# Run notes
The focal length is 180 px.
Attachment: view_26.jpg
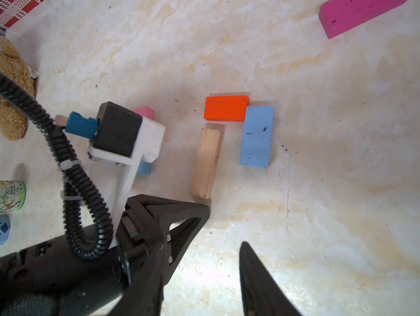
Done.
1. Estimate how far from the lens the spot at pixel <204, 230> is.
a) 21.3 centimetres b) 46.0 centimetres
a
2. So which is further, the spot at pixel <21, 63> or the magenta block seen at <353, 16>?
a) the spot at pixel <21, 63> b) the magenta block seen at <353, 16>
a
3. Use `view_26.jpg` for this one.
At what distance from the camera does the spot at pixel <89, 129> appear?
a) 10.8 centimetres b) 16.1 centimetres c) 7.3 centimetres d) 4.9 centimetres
a
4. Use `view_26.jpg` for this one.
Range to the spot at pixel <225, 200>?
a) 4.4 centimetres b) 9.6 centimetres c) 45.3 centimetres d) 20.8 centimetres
d
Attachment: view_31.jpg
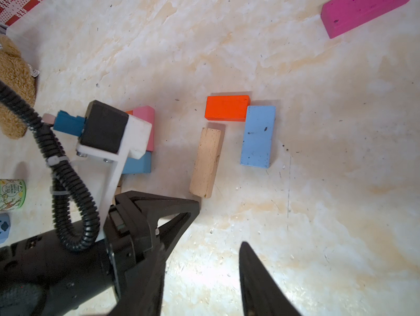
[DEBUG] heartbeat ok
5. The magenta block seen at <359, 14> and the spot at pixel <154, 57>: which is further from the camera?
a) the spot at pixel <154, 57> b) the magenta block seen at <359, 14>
a
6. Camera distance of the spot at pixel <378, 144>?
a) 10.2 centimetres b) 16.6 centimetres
b
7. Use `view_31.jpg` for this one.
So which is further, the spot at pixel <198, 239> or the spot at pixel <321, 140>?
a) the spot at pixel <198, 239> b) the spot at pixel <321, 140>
a
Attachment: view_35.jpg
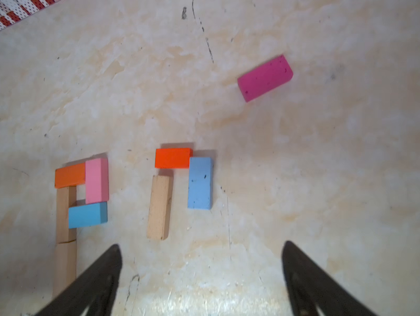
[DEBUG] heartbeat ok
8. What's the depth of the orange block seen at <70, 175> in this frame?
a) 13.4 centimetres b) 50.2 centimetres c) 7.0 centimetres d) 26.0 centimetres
d
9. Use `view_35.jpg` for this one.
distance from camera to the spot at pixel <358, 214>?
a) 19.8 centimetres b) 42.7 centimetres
a
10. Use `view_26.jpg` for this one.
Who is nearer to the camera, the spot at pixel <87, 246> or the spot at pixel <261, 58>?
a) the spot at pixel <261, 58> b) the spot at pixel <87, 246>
b
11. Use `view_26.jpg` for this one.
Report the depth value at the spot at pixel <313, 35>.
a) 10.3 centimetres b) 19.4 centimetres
b
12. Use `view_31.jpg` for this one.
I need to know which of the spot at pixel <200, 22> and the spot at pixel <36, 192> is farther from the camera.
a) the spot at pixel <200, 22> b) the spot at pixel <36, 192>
b
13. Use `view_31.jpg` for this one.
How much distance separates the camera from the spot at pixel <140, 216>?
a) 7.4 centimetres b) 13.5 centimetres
b
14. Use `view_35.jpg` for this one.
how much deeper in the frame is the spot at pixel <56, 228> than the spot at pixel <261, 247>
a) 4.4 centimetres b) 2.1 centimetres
a
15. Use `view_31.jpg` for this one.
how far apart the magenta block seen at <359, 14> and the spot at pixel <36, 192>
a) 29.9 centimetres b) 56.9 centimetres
b
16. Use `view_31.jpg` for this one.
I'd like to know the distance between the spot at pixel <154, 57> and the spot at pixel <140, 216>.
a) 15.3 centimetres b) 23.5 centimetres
b
